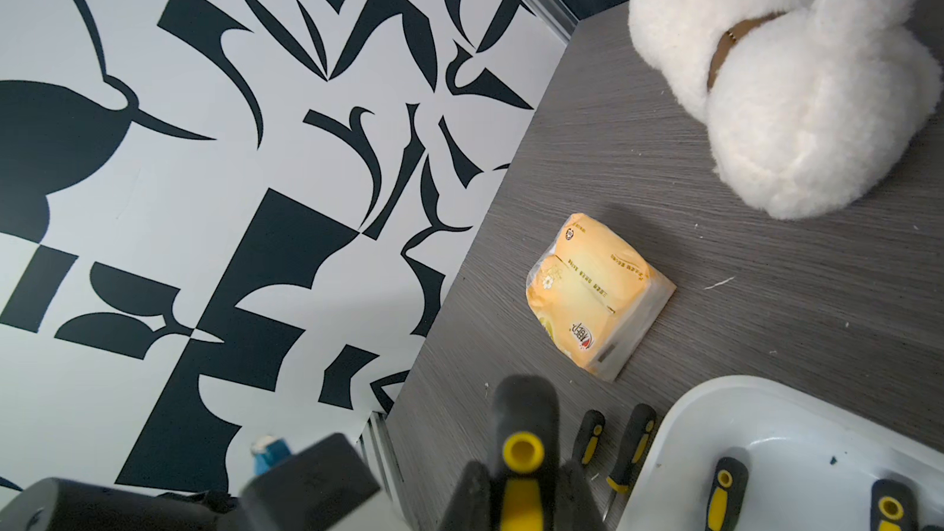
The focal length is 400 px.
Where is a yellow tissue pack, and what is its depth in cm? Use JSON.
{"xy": [600, 295], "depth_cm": 33.9}
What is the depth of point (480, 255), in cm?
63.6
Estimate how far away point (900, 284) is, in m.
0.223
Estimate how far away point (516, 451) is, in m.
0.074
